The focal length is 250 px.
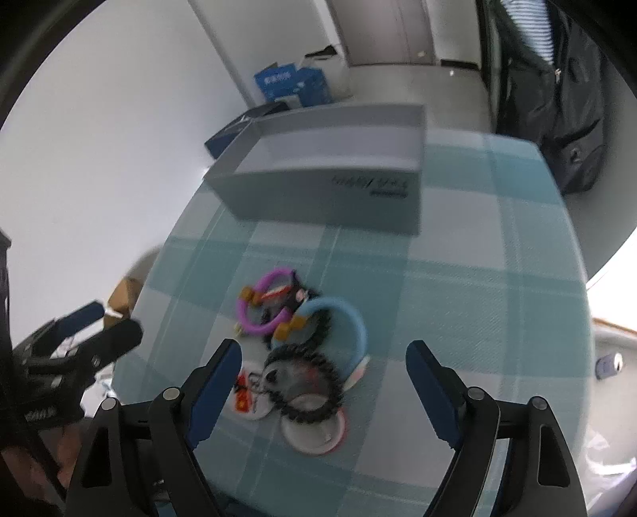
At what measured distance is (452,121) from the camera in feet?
2.943

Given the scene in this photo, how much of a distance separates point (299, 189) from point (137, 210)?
35.90 inches

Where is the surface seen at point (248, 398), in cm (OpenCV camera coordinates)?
(-5.2, 8.4, 14.7)

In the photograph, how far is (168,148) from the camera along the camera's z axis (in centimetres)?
74.9

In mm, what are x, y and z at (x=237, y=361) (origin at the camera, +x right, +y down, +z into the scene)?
(-41, 40, 105)

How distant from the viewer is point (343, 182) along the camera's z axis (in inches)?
5.82

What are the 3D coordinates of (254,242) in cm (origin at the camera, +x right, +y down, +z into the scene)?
(-6.4, -3.0, 21.8)

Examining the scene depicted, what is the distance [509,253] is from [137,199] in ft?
3.472

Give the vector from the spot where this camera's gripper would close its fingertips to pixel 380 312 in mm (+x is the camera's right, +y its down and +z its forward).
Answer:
(35, -12, 26)

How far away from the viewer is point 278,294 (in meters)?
0.159

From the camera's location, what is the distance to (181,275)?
9.03 inches

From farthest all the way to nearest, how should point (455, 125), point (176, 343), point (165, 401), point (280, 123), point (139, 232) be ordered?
point (455, 125) > point (139, 232) > point (280, 123) > point (176, 343) > point (165, 401)

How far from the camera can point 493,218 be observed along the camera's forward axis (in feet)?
0.520

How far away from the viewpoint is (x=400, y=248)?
0.566 ft

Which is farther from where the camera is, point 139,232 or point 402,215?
point 139,232

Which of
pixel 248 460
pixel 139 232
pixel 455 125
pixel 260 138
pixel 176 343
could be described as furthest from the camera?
pixel 455 125

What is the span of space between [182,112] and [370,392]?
1156 mm

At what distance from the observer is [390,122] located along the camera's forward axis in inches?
7.16

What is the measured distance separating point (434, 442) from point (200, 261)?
0.253 metres

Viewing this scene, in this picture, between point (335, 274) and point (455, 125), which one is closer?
point (335, 274)

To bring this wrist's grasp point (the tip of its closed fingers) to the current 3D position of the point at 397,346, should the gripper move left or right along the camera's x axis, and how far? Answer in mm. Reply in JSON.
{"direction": "right", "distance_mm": 43}

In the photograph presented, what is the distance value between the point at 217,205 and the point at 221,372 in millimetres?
237

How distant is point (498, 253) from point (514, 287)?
28 millimetres

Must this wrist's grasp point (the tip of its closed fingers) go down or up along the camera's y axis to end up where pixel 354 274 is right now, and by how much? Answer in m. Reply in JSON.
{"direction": "up", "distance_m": 0.038}

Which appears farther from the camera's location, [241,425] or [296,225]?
[296,225]

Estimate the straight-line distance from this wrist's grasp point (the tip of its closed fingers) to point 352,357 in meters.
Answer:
0.028

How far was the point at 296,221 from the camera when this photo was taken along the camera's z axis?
0.210 metres
